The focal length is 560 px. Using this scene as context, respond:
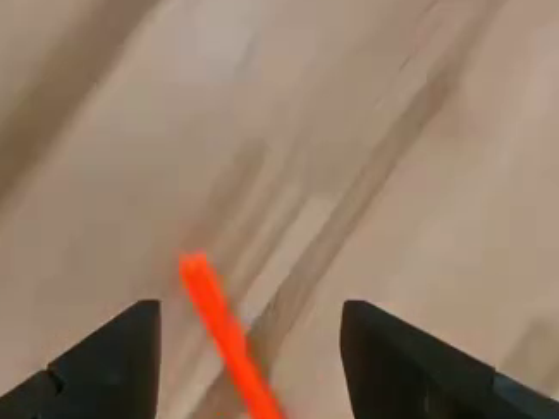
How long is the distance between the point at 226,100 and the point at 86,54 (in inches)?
1.83

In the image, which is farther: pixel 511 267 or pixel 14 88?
pixel 511 267

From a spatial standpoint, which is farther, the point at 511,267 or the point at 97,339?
the point at 511,267

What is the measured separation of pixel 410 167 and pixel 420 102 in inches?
0.94

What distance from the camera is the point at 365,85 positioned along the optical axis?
7.98 inches

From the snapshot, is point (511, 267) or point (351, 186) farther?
point (511, 267)

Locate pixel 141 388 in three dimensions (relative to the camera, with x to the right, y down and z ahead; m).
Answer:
(-0.021, 0.027, 0.082)

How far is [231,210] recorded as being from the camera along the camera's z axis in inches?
7.33

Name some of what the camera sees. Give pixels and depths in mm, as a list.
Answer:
- stick [250, 382]: 187 mm

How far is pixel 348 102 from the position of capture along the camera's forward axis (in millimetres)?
201

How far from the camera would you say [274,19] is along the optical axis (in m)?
0.19

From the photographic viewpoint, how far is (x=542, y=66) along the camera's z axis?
230 mm

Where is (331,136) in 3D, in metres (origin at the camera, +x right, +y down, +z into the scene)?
(0.017, -0.025, 0.199)

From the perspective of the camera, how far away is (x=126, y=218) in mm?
174

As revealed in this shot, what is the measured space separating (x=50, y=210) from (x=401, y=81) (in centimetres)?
13.0

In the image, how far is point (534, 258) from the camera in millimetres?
231

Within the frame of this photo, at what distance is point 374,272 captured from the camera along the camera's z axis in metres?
0.21
